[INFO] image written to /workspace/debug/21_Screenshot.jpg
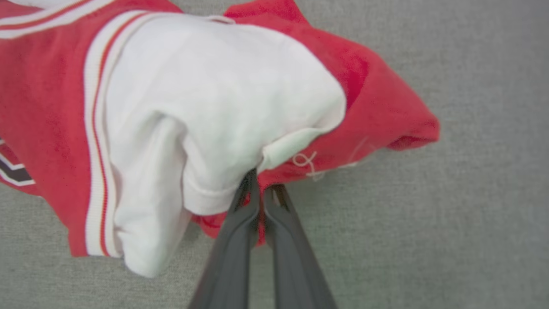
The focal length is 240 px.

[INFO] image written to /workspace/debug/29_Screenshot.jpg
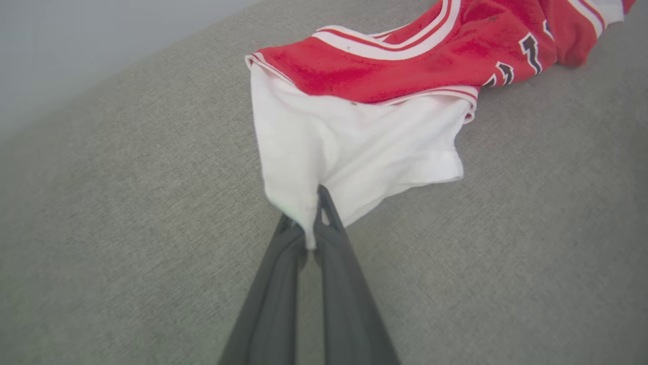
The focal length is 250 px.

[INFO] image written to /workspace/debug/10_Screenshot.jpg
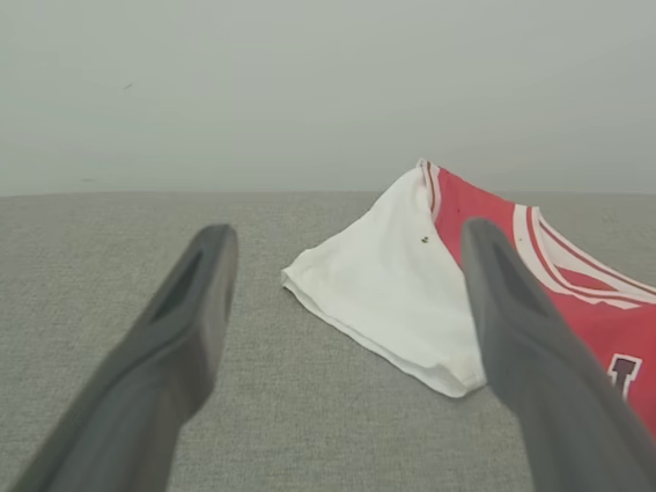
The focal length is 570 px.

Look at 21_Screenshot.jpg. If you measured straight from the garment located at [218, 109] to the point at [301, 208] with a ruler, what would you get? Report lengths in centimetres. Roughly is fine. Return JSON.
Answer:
{"result_cm": 7}
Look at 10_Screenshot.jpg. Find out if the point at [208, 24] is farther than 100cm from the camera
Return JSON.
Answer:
{"result": false}
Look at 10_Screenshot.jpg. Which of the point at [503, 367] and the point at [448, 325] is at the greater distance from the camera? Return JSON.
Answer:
{"result": "point at [448, 325]"}
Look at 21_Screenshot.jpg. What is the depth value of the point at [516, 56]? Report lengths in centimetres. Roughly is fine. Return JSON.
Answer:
{"result_cm": 15}
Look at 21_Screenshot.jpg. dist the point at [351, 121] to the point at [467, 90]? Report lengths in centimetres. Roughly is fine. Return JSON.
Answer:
{"result_cm": 10}
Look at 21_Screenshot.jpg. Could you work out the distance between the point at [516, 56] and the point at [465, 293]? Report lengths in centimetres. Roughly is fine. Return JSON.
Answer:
{"result_cm": 15}
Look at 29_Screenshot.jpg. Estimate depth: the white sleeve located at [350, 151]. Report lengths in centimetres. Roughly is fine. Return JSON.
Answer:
{"result_cm": 15}
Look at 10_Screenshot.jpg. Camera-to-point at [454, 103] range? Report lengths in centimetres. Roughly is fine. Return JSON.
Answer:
{"result_cm": 60}
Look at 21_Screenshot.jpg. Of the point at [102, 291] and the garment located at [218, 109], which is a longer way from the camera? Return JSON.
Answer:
{"result": "point at [102, 291]"}
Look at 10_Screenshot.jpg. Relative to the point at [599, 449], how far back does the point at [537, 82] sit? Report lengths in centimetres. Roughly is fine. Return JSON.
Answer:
{"result_cm": 53}
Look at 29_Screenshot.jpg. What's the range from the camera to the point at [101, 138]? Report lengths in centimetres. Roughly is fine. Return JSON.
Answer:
{"result_cm": 19}
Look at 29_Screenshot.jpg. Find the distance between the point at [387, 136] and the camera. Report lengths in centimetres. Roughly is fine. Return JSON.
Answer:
{"result_cm": 15}
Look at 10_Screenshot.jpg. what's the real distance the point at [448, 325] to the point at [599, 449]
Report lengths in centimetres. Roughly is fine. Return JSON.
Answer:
{"result_cm": 25}
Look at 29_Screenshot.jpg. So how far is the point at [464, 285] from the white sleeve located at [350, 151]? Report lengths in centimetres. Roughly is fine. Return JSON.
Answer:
{"result_cm": 10}
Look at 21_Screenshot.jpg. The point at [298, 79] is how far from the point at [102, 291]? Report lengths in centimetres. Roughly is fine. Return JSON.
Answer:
{"result_cm": 15}
